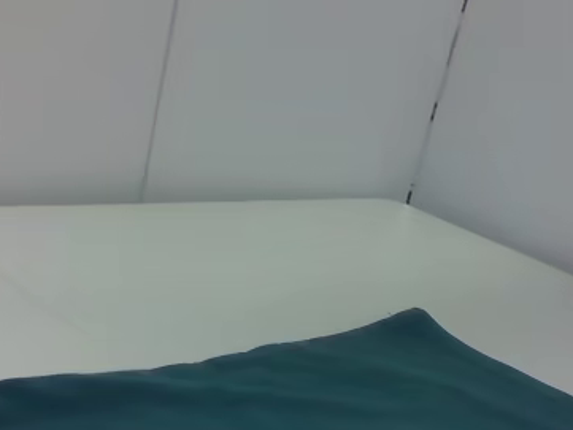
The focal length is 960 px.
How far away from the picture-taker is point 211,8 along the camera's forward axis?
926 millimetres

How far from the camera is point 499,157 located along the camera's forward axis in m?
1.112

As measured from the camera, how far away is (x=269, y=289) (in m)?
0.765

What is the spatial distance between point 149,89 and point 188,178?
0.111 meters

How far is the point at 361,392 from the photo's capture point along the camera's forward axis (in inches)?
23.66

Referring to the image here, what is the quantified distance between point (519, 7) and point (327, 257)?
0.395 m

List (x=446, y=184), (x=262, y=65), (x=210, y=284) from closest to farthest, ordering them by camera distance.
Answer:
(x=210, y=284), (x=262, y=65), (x=446, y=184)

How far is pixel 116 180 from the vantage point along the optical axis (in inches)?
36.62

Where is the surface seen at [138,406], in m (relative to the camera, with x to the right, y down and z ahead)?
(-0.080, 0.104, 0.513)

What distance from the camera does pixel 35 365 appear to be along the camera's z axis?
21.49 inches

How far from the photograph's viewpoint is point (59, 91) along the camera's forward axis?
0.855 metres

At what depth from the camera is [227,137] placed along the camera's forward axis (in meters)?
0.999

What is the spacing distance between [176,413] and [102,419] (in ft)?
0.148

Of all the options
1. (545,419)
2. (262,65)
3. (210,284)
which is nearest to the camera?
(545,419)

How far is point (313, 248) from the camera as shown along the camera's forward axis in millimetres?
913

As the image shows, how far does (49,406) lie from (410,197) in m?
0.785

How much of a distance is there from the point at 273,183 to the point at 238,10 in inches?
8.04

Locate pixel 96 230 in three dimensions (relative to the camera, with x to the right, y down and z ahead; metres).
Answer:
(-0.162, 0.013, 0.814)

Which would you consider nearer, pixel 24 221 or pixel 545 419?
pixel 545 419

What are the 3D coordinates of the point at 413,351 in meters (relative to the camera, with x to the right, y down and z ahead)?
(0.092, 0.099, 0.693)

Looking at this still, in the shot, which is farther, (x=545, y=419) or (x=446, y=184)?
(x=446, y=184)

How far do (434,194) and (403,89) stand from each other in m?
0.137

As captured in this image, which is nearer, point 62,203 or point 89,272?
point 89,272
